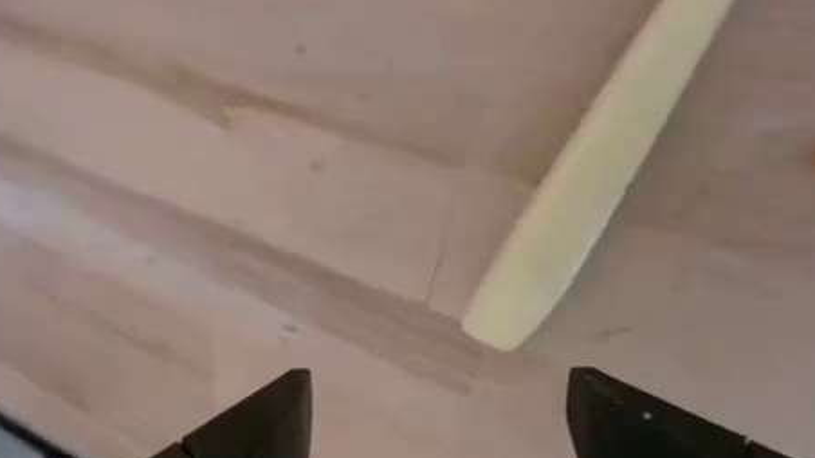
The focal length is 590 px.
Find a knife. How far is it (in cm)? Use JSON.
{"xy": [604, 152], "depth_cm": 13.2}
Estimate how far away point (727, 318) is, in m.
0.142
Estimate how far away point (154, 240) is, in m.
0.226
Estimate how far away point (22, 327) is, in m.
0.302
